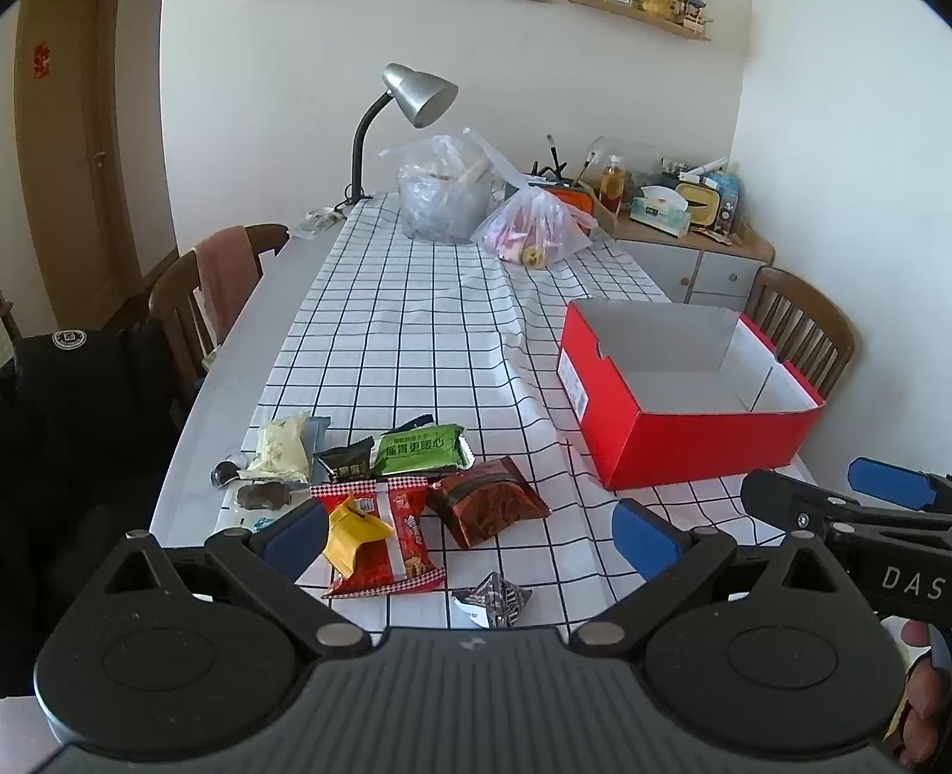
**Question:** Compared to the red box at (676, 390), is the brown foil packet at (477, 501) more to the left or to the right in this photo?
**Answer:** left

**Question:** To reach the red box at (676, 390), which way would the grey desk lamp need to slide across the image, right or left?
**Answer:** right

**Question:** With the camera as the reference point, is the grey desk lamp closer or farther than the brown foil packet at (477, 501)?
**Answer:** farther

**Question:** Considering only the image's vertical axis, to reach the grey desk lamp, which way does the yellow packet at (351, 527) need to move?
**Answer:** up

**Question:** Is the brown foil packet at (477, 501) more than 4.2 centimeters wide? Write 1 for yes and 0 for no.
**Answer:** 1

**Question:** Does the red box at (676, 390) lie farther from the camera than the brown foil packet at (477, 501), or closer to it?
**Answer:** farther

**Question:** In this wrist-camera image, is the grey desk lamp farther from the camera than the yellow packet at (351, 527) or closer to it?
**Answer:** farther

